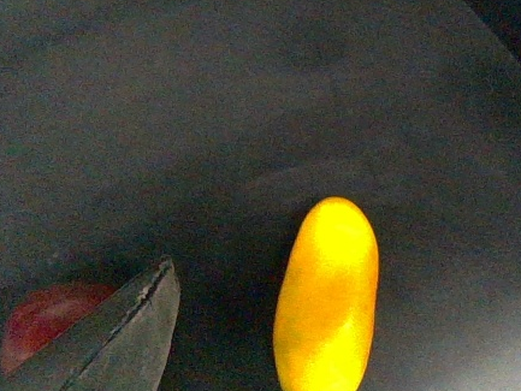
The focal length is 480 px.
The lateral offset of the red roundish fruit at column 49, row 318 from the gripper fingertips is six inches left.
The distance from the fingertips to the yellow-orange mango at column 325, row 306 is six inches.
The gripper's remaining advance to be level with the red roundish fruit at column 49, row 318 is four inches.
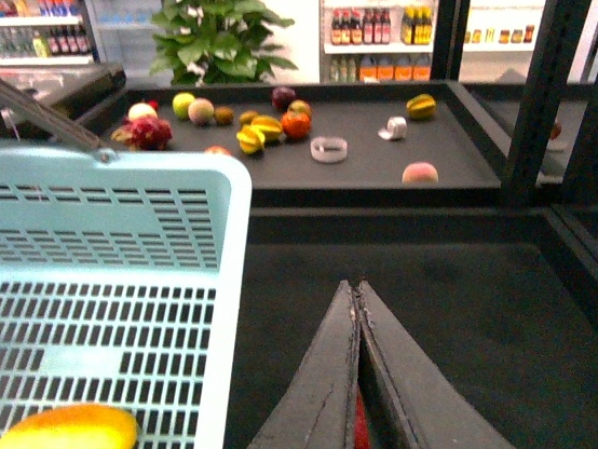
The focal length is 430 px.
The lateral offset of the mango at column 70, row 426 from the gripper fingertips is nine inches left.
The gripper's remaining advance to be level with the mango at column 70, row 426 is six inches.
